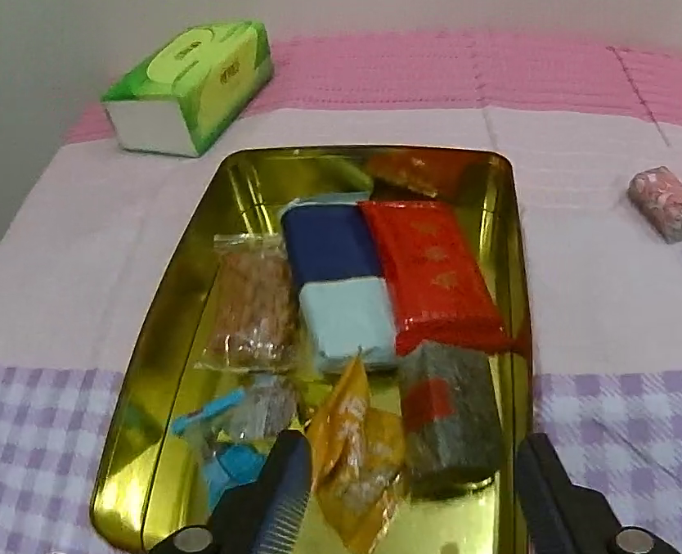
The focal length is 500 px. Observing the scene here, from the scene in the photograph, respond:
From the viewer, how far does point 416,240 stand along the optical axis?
0.906ft

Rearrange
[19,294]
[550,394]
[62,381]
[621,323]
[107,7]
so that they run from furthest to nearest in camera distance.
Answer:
[107,7]
[19,294]
[62,381]
[621,323]
[550,394]

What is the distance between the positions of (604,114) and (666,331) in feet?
0.726

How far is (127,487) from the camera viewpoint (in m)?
0.200

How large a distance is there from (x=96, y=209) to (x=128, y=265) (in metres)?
0.085

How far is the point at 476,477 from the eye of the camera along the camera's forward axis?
0.188 m

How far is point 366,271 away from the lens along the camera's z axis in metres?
0.267

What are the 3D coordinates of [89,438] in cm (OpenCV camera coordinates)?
(-14.5, 8.6, 24.9)

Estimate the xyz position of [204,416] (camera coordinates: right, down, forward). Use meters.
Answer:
(-0.067, 0.065, 0.229)

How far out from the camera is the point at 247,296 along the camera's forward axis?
26.7 centimetres

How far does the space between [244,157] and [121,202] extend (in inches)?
5.32

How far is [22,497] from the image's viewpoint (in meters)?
0.230

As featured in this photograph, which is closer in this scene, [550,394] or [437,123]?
[550,394]

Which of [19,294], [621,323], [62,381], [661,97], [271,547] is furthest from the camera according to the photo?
[661,97]

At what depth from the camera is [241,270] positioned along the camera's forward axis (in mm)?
281

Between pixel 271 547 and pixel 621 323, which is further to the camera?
pixel 621 323

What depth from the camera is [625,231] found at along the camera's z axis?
0.946 ft

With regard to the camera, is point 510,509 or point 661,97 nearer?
point 510,509

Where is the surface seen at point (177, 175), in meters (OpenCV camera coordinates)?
(-0.131, -0.081, 0.383)

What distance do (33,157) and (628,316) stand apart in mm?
780

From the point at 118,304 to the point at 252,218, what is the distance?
0.342ft

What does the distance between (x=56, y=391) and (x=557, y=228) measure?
33.0 cm

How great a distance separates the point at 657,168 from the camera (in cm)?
29.4
